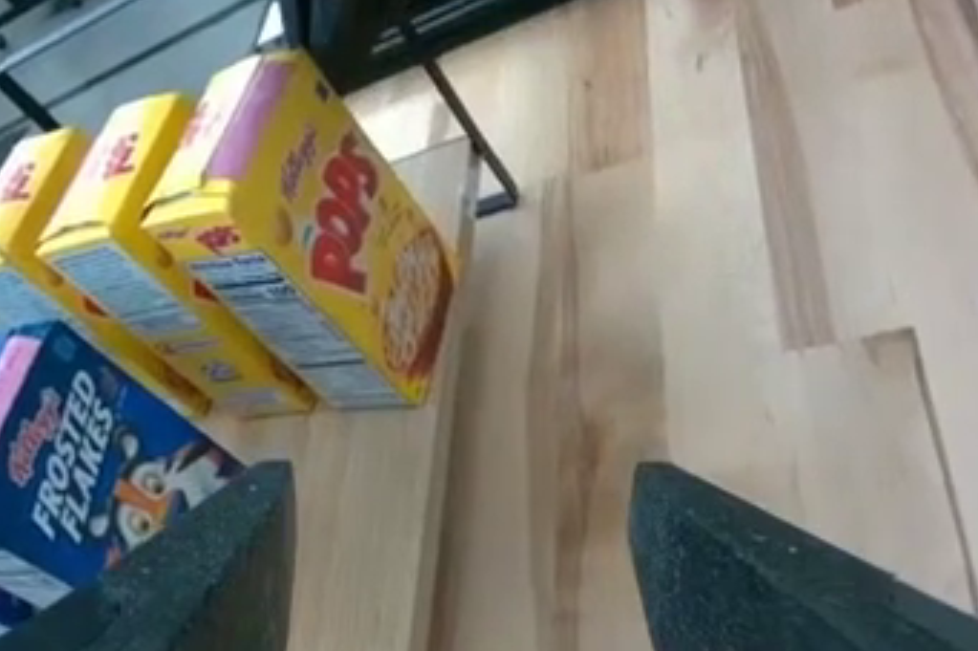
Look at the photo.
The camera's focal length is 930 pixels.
If the camera had to face the yellow cereal box @ (288, 216) squarely, which way would it rotate, left or right?
1: right
2: left

2

To retreat from the yellow cereal box @ (288, 216), should a gripper at the image's centre head right or left in the picture?
1: left
2: right

2

